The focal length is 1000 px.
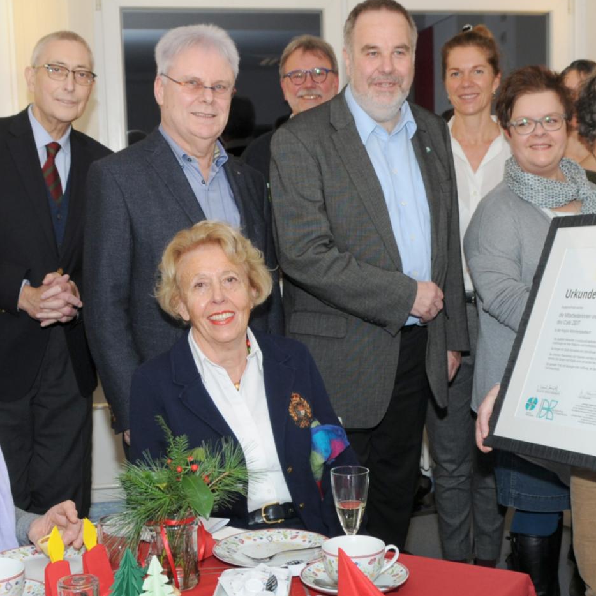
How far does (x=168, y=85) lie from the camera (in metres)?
3.09

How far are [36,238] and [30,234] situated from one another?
3cm

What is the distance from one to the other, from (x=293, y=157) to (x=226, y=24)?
10.8ft

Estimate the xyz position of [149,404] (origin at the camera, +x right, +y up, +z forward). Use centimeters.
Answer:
(-36, -26, 240)

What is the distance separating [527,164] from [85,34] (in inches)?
129

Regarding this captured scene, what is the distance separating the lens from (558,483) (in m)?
3.20

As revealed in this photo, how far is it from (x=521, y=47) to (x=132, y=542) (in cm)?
558

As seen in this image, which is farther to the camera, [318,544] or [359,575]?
[318,544]

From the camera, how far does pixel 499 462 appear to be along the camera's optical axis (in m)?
3.32

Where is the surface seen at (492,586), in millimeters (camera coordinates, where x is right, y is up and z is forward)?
(340, -503, 1712)

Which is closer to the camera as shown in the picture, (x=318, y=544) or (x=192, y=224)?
(x=318, y=544)

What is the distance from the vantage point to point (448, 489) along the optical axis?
12.3 feet

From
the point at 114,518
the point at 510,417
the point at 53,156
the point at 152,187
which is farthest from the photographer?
the point at 53,156

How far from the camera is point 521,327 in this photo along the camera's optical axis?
243 centimetres

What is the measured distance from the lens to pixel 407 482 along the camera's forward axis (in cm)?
332

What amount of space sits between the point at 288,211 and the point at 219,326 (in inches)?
30.9

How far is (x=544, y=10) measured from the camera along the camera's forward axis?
6.49 m

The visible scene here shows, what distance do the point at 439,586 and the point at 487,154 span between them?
2.72 meters

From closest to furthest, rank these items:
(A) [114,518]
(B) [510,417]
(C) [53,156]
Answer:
(A) [114,518] < (B) [510,417] < (C) [53,156]

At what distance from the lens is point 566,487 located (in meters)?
3.18

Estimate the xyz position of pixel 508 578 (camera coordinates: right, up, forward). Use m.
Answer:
(0.38, -0.50, 1.75)

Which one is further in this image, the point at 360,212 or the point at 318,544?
the point at 360,212

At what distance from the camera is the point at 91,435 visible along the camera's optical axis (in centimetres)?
381
